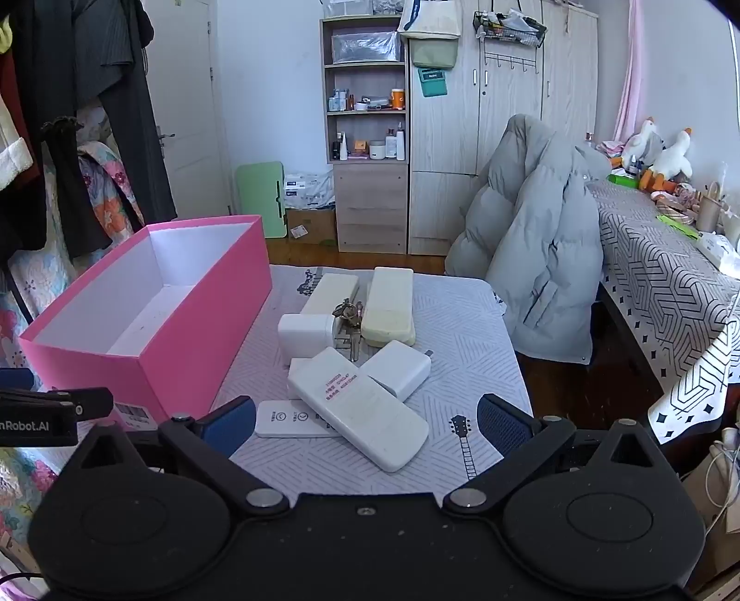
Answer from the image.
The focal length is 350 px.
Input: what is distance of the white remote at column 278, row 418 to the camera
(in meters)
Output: 0.291 m.
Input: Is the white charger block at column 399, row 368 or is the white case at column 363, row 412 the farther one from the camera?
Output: The white charger block.
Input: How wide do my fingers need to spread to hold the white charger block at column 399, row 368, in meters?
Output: 0.051 m.
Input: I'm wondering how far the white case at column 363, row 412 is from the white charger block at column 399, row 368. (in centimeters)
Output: 6.1 cm.
